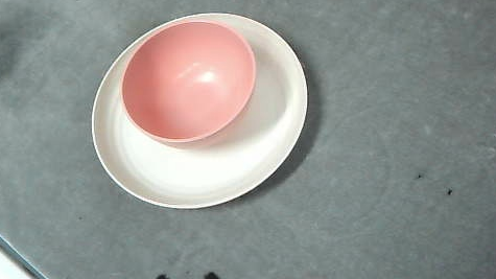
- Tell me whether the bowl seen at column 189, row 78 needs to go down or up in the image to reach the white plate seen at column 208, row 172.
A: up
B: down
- B
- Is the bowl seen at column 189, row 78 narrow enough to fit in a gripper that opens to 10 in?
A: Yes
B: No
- A
